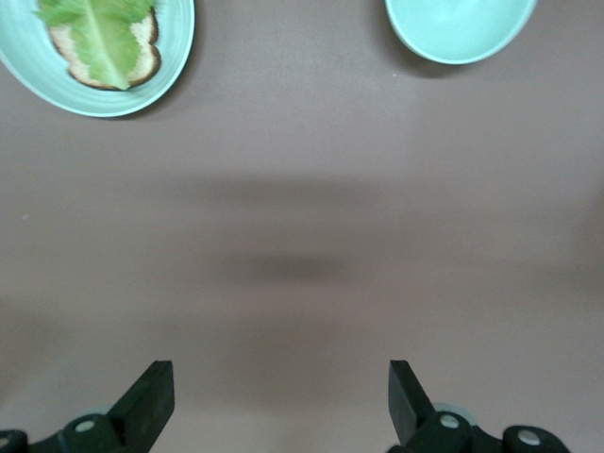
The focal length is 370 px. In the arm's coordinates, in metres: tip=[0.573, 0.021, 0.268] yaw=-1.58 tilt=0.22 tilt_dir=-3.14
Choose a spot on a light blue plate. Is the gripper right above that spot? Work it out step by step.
Light blue plate: at (28, 54)
Where the gripper would land: (294, 212)
Gap right in the image ≈ -0.262 m
Gap up in the image ≈ 0.170 m
Image right, in the arm's axes = (cos(yaw), sin(yaw)) = (cos(-1.58), sin(-1.58)) = (-0.009, -1.000)
Image up, in the arm's axes = (-sin(yaw), cos(yaw)) = (1.000, -0.009)
Move = gap right × image right + gap up × image up = -0.262 × (-0.009, -1.000) + 0.170 × (1.000, -0.009) = (0.172, 0.260) m
New position = tip + move = (0.573, 0.021) + (0.172, 0.260) = (0.745, 0.281) m
Length of the move = √(0.172² + 0.260²) = 0.312 m
Lined up (within 0.02 m)? 0.312 ≥ 0.02, so no
